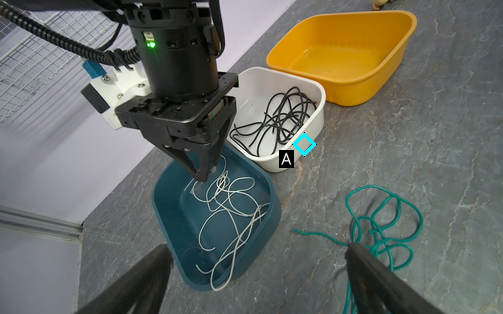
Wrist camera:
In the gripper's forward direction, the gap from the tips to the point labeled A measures 20.1 centimeters.
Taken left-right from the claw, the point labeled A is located 8.4 centimeters to the right.
